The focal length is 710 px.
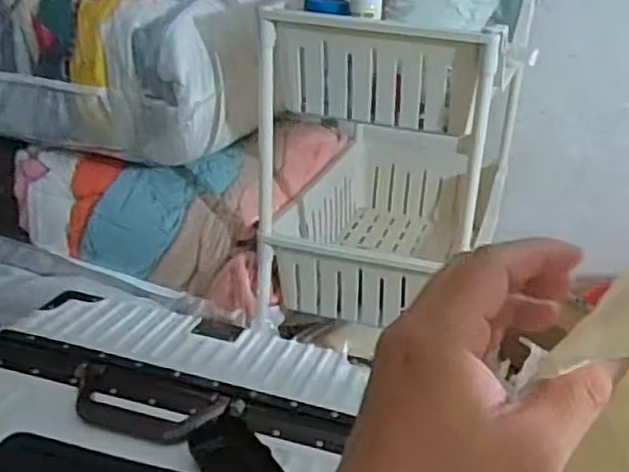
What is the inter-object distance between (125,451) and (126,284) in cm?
39.2

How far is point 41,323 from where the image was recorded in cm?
83.1

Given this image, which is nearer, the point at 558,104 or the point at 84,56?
the point at 84,56

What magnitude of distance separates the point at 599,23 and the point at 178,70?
645 millimetres

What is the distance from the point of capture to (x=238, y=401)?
68.4 cm

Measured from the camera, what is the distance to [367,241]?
115.3 centimetres

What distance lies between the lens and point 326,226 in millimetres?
1086

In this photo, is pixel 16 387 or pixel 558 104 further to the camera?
pixel 558 104

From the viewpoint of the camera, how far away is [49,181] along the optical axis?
1006mm

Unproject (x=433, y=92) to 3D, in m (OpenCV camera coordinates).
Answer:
(0.129, -0.156, 0.756)

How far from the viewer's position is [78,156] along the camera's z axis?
38.84 inches

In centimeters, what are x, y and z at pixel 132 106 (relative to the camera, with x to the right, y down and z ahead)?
(-21.5, -15.5, 86.7)

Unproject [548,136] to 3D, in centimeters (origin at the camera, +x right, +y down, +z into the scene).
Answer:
(37.8, -16.1, 110.8)

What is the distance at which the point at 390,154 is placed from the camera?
3.947 ft

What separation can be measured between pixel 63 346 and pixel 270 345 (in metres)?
0.217

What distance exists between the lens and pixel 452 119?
30.09 inches

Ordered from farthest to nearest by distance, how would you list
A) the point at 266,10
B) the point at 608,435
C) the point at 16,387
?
the point at 266,10 → the point at 16,387 → the point at 608,435

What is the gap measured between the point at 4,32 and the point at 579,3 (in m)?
0.806

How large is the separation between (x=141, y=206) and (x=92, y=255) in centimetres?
10.4

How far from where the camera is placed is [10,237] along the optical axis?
3.508ft

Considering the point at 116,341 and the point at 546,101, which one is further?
the point at 546,101

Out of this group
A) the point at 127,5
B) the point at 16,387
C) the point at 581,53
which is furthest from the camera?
the point at 581,53

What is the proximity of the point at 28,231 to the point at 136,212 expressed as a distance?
17.7 cm
